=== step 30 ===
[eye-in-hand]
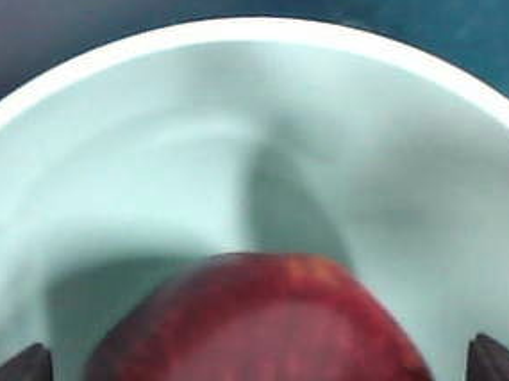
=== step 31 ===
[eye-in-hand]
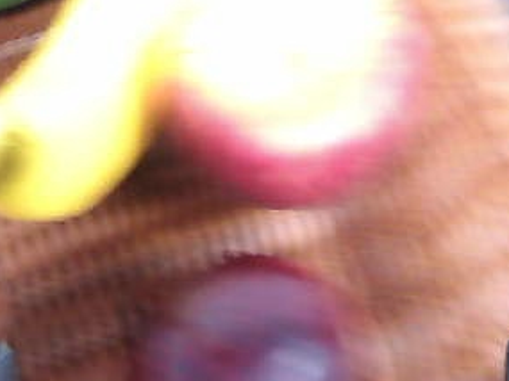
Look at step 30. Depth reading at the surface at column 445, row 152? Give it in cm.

approx. 14.3 cm

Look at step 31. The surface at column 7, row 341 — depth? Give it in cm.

approx. 24.5 cm

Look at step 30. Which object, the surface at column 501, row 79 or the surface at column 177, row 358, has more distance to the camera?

the surface at column 501, row 79

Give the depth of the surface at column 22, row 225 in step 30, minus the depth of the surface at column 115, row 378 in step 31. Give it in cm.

-9.0 cm

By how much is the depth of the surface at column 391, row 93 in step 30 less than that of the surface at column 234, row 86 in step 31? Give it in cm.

6.8 cm

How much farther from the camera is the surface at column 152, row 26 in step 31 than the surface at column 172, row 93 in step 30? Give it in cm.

7.9 cm

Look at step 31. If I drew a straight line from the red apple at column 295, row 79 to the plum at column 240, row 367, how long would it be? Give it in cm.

approx. 7.3 cm

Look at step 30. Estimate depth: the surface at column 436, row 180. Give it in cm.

approx. 15.1 cm

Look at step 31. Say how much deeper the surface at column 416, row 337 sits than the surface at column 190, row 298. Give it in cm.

approx. 5.2 cm

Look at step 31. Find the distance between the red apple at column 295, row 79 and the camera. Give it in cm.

approx. 20.4 cm

